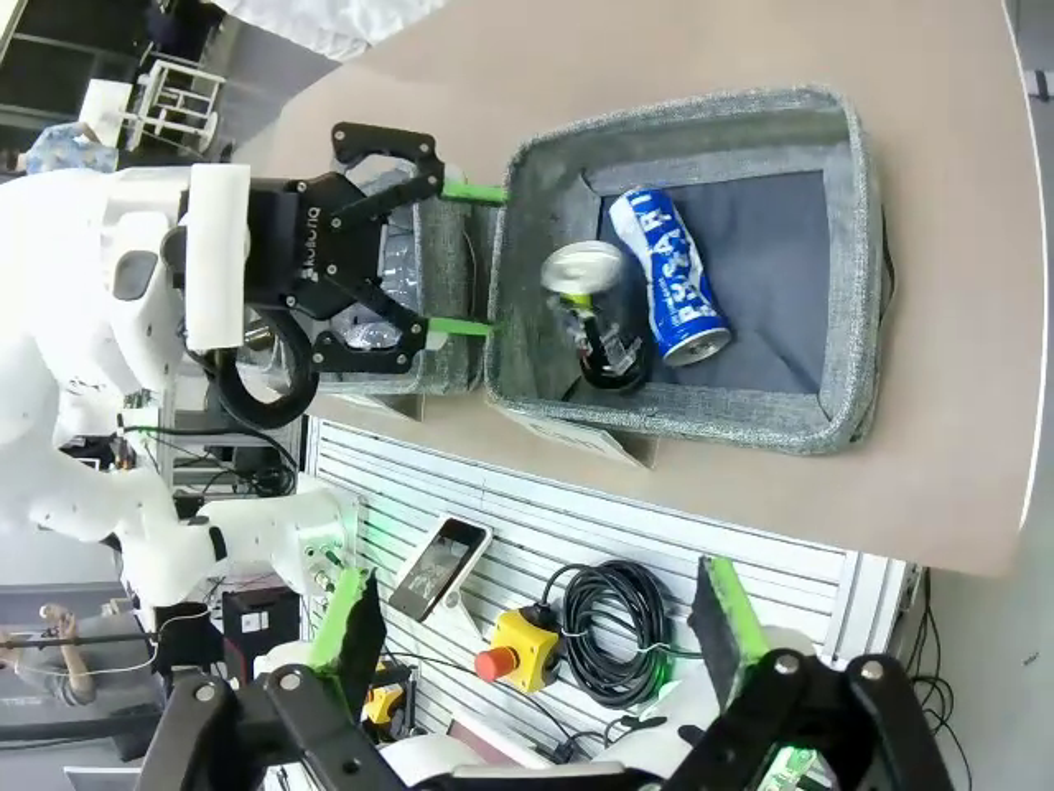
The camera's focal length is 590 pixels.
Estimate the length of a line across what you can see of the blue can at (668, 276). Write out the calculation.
True span ≈ 13.7 cm
Edge pixels: (633, 189), (702, 359)
Span in the image = √((702 − 633)² + (359 − 189)²) = 183 px
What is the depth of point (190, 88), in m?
3.765
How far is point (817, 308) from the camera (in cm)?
37.1
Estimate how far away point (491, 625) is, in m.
0.772
